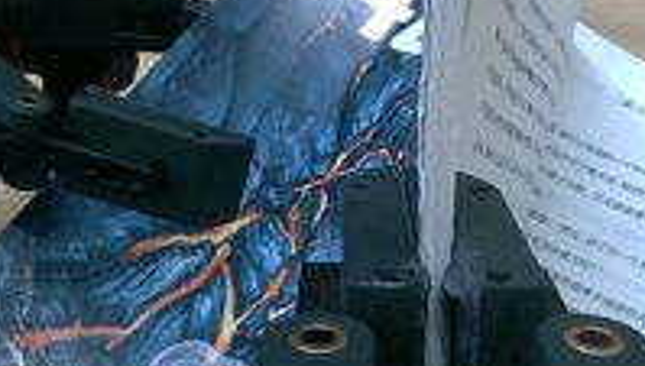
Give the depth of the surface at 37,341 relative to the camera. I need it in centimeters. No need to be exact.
19 cm
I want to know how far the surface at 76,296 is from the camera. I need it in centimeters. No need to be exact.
19 cm
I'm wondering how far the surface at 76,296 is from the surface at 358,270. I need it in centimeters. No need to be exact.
13 cm
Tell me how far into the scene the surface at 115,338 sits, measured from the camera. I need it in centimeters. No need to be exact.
18 cm
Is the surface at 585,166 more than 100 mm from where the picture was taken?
yes
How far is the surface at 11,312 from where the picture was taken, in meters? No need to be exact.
0.19 m
